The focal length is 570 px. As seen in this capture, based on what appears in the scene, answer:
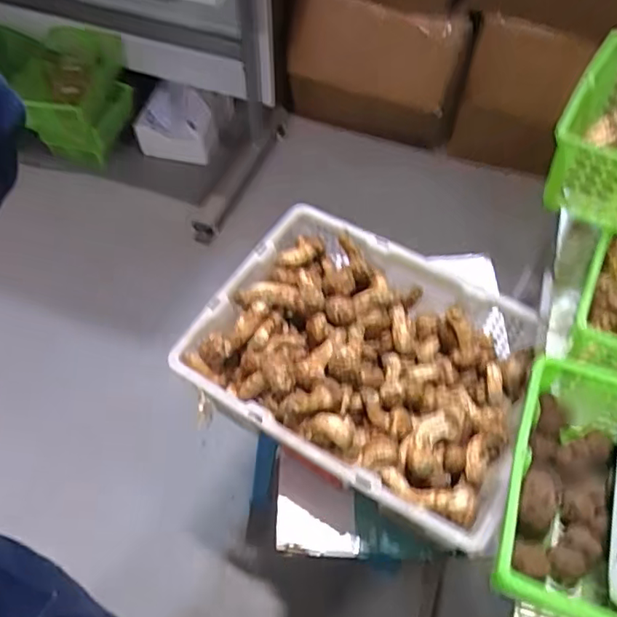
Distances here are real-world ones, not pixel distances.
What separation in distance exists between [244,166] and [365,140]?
18.47 inches

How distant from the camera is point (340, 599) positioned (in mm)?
1139

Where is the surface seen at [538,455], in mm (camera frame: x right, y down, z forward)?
(227, 146, 567)

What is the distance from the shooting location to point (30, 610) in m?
0.351

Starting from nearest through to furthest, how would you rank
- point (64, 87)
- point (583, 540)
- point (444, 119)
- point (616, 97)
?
point (583, 540), point (616, 97), point (64, 87), point (444, 119)

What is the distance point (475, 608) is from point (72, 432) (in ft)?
3.325

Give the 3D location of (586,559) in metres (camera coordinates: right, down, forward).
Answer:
(0.248, 0.224, 0.511)

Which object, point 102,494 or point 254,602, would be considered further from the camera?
point 102,494

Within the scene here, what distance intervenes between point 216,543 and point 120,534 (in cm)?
27.3

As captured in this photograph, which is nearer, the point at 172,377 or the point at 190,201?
the point at 172,377

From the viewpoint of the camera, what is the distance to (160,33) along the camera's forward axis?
1742 millimetres

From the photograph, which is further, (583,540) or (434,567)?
(434,567)

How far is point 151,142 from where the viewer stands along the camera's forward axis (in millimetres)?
2036

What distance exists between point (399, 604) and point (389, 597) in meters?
0.023

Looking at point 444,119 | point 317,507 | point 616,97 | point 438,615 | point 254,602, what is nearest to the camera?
point 616,97

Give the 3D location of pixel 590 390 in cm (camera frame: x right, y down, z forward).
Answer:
(27.5, 8.0, 55.9)

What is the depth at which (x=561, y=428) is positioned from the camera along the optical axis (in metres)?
0.559

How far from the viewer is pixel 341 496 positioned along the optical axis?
34.37 inches

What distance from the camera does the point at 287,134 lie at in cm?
207.1

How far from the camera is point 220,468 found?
1.296 meters

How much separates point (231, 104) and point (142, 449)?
124.5 cm

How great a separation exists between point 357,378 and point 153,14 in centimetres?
141.9

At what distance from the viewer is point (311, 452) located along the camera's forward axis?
738 mm
